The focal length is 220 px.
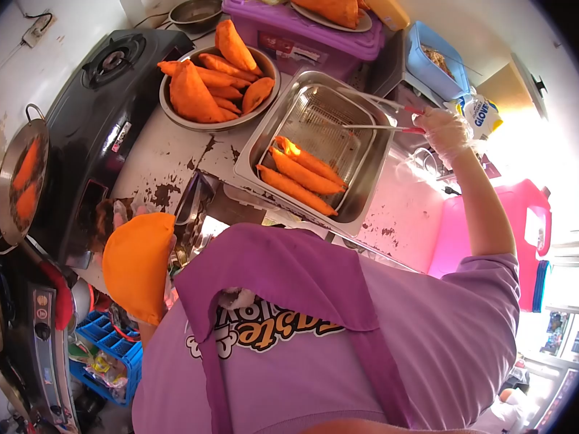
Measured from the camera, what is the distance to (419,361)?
5.17 inches

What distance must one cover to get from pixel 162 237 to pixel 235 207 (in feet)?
1.66

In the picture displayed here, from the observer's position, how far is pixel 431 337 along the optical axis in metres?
0.15

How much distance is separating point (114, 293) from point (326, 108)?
23.55 inches

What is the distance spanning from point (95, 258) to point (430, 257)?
2.818ft

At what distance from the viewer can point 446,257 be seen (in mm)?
544

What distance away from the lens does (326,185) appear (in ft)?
1.43

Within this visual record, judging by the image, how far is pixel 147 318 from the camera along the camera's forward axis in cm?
27.0

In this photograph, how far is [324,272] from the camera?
21.2 centimetres

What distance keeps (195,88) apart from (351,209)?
0.42 metres

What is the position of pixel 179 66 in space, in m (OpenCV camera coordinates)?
(-0.212, -0.308, 0.329)

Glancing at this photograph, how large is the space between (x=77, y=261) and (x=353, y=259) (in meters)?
0.60

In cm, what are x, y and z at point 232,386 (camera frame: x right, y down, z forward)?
(-4.3, 13.5, 13.4)

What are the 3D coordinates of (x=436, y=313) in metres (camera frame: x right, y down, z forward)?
(0.149, 0.093, 0.171)

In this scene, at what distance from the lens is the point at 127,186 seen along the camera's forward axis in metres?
0.46

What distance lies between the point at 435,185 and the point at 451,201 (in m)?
0.08

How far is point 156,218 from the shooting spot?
0.934ft

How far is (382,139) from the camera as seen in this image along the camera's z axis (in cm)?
49.0
